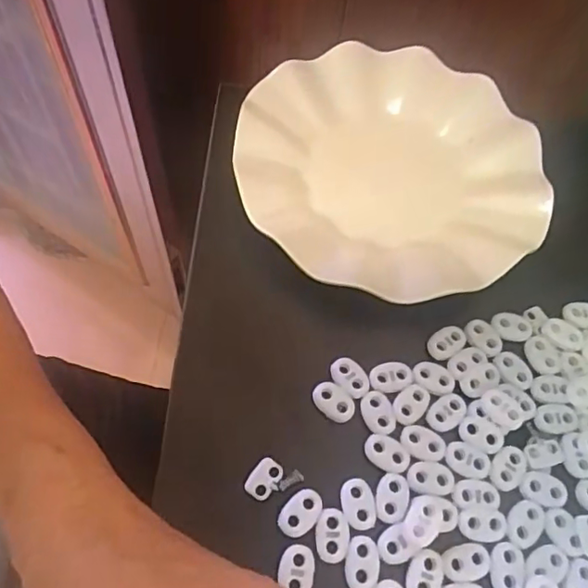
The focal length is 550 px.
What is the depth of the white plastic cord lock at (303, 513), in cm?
25.3
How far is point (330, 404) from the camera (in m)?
0.28
